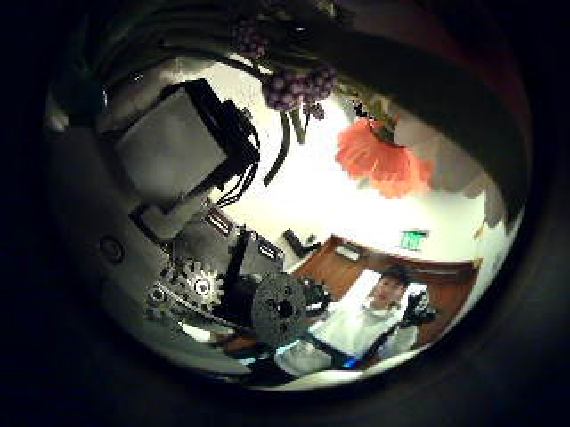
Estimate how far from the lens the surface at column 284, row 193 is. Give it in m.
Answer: 1.270
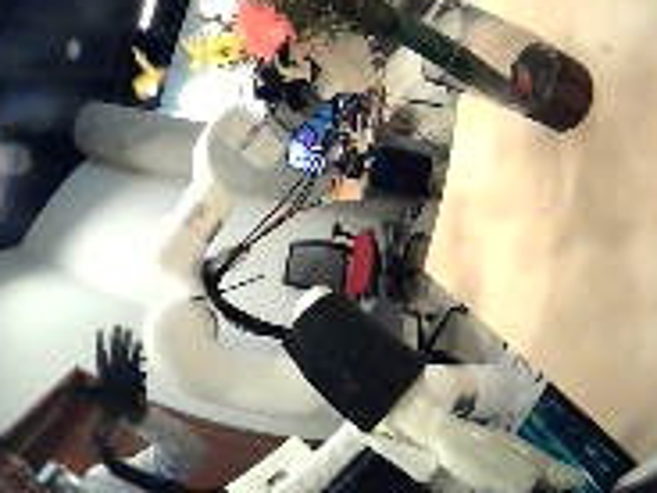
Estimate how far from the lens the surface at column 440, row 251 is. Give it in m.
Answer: 0.691
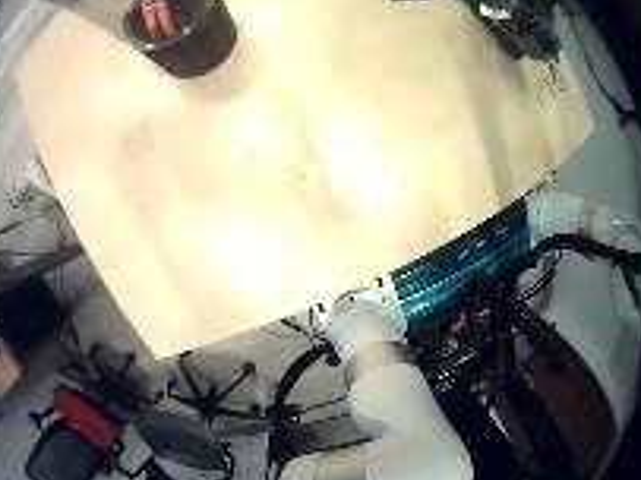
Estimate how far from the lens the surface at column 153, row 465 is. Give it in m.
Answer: 0.678
